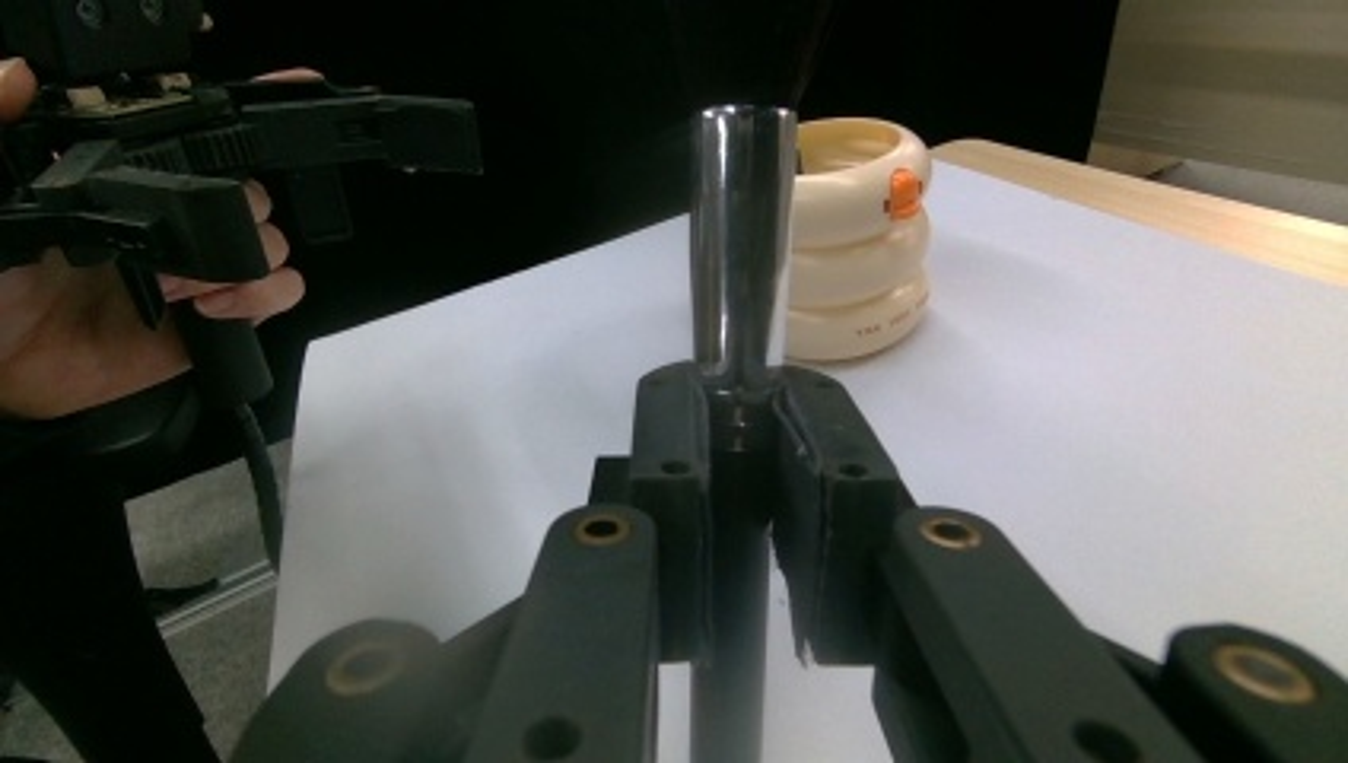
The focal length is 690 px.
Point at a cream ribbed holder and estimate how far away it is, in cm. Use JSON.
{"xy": [859, 290], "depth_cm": 32.3}
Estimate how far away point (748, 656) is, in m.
0.09
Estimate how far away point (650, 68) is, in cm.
84.2
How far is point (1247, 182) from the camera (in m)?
1.48
